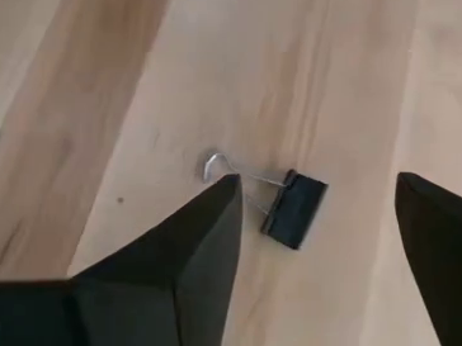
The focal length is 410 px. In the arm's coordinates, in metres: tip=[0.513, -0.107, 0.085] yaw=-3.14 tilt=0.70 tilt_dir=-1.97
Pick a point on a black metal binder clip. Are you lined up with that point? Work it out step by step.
Black metal binder clip: pixel (291, 213)
Spot straight below the gripper: (247, 207)
Gap right in the picture ≈ 0.017 m
Gap up in the picture ≈ -0.003 m
Picture right, in the arm's axes = (cos(yaw), sin(yaw)) = (cos(-3.14), sin(-3.14)) = (-1.000, -0.002)
Picture up, in the arm's axes = (-sin(yaw), cos(yaw)) = (0.002, -1.000)
Move = gap right × picture right + gap up × picture up = 0.017 × (-1.000, -0.002) + (-0.003) × (0.002, -1.000) = (-0.017, 0.003) m
Target = tip + move = (0.513, -0.107) + (-0.017, 0.003) = (0.496, -0.104) m
Distance to move = √((-0.017)² + 0.003²) = 0.017 m
Lined up (within 0.02 m)? 0.017 < 0.02, so yes
